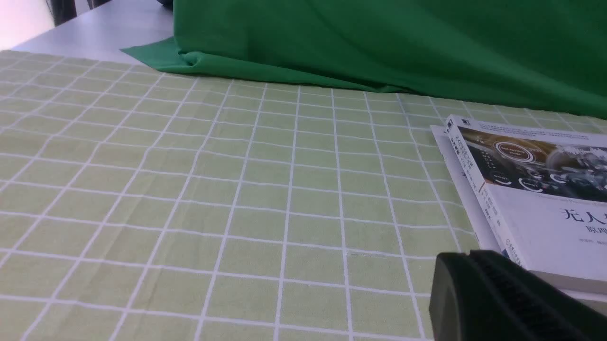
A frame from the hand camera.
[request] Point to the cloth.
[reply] (190, 189)
